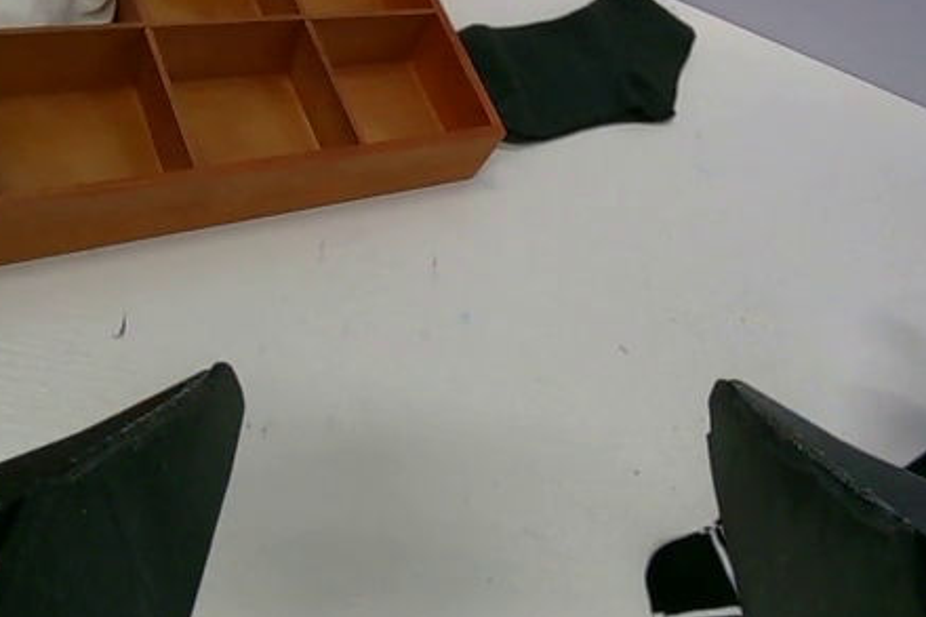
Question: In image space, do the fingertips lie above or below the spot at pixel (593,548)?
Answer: In the photo, the fingertips are above the spot at pixel (593,548).

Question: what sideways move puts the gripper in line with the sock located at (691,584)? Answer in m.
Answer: 0.107 m to the right or so.

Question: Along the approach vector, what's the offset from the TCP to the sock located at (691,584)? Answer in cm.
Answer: Around 8.3 cm to go.

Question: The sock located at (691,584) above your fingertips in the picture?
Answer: No.

